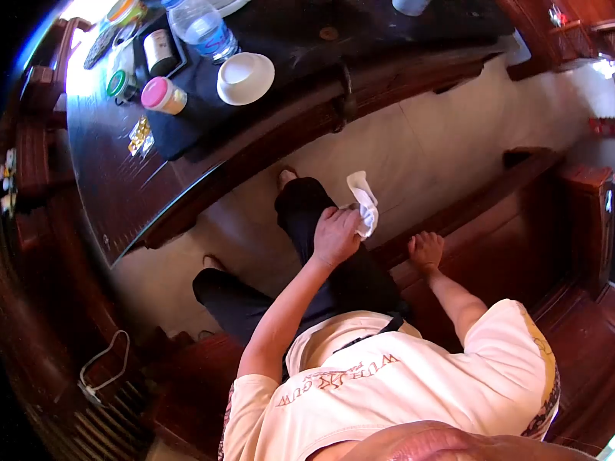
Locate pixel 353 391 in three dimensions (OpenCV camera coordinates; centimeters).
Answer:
(4.0, 16.1, 19.4)

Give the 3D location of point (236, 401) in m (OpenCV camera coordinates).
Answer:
(-0.105, 0.222, 0.245)

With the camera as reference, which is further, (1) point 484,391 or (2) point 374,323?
(2) point 374,323

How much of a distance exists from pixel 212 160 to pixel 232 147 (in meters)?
0.05

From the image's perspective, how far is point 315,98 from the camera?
394 mm

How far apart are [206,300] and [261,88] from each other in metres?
0.54

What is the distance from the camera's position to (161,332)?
123.0 centimetres

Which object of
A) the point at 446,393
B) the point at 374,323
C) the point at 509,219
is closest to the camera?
the point at 446,393

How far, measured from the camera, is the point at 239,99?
35.0 cm

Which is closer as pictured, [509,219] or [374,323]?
[374,323]

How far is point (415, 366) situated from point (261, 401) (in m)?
0.20

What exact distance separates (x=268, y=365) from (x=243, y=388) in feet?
0.21

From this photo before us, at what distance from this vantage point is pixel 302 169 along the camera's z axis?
1011 millimetres

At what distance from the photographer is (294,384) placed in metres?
0.27

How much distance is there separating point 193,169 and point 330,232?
0.30 meters

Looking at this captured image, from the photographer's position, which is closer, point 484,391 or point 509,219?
point 484,391

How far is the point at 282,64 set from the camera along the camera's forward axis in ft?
1.11

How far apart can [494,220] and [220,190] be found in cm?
85.2

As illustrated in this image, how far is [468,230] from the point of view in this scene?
58.5 cm

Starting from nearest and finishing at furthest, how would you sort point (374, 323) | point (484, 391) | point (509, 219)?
point (484, 391), point (374, 323), point (509, 219)

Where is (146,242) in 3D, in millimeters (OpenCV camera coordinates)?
(-533, 31, 644)

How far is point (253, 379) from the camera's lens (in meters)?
0.28

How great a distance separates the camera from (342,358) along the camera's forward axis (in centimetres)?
30.1
